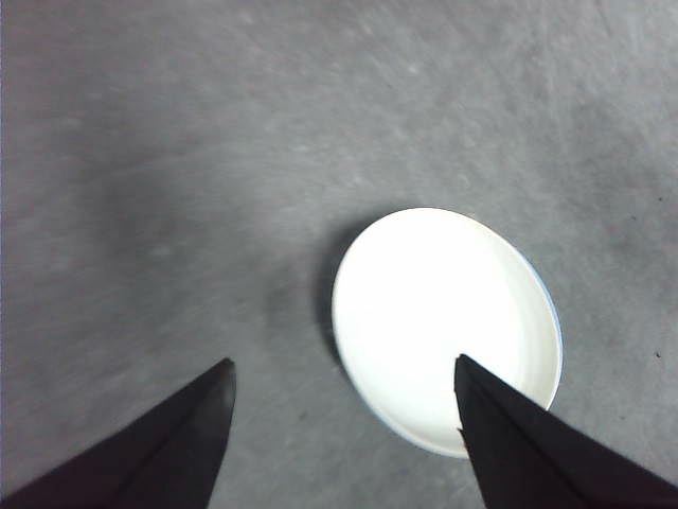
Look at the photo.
Fingertips: closer than 500 millimetres to the white plate @ (445,319)? True or false? Answer: true
